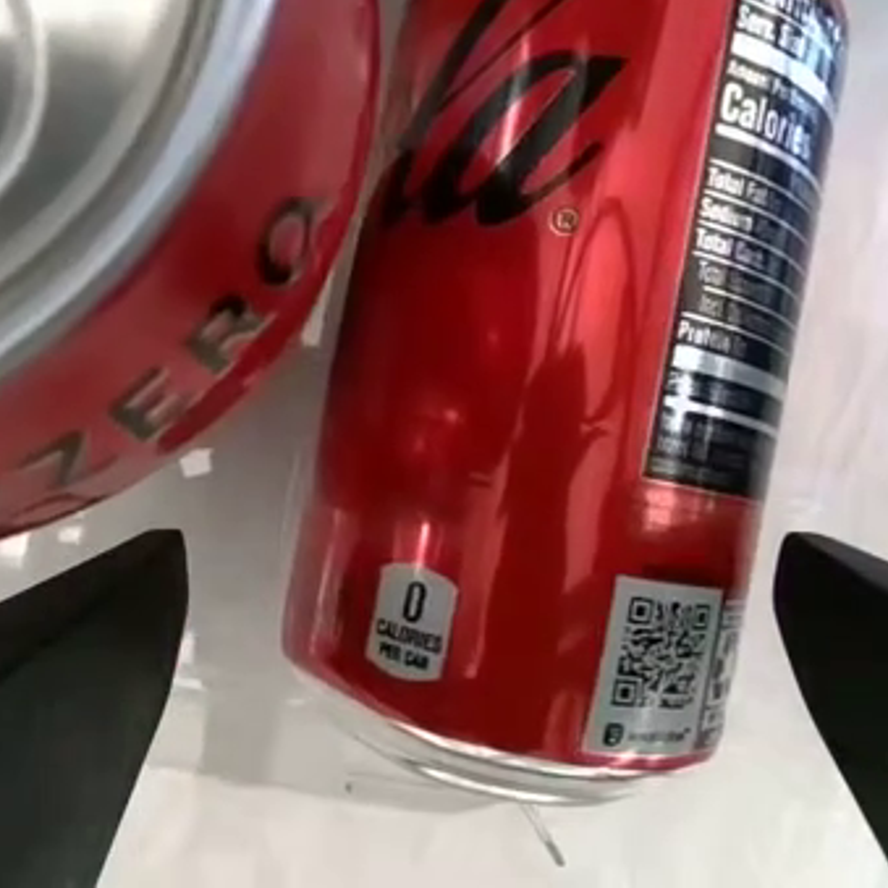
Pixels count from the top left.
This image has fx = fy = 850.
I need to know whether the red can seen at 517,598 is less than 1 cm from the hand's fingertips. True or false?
False

